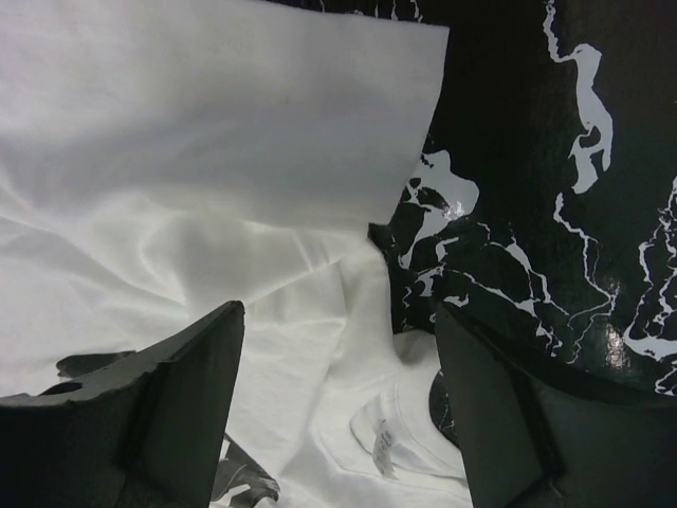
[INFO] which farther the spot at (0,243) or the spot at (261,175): The spot at (0,243).
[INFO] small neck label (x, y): (381,440)
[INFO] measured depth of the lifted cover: Not in this picture.
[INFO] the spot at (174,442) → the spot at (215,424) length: 3.0 centimeters.
